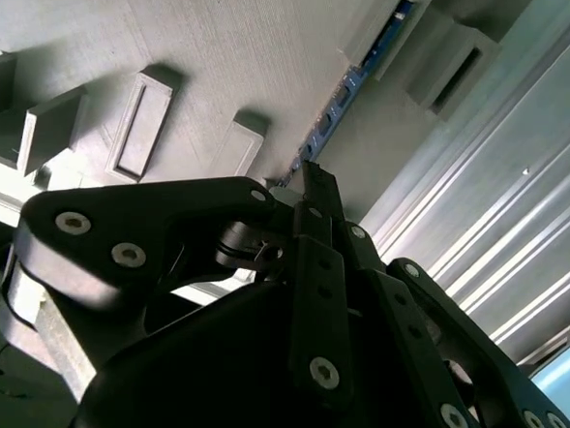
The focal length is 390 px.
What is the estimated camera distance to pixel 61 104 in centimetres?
17.1

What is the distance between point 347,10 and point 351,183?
0.085 meters

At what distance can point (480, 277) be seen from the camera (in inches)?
9.79

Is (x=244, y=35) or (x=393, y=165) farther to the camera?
(x=393, y=165)

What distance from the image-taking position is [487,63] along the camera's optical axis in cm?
15.3

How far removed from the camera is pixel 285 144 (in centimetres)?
19.9

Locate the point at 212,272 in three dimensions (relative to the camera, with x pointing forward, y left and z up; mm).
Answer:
(113, 21, -17)

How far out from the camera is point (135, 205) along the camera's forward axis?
89 mm

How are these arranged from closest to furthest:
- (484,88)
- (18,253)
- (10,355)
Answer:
1. (18,253)
2. (484,88)
3. (10,355)

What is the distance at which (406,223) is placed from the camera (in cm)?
22.9

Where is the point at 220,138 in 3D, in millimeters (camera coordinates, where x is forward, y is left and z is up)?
(198, 33, 39)

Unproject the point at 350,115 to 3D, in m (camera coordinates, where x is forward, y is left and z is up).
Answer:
(0.191, -0.033, 0.049)

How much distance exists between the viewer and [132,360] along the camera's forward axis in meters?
0.061

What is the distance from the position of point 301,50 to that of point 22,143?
12.8cm

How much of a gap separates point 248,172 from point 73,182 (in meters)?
0.106

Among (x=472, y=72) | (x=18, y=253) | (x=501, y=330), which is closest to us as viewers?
(x=18, y=253)

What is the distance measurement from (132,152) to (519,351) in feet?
0.980

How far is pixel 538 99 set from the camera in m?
0.190

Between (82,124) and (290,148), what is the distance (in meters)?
0.108

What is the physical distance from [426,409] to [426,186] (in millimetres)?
166

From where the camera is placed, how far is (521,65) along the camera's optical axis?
0.596 feet

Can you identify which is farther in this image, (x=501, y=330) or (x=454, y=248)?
(x=501, y=330)
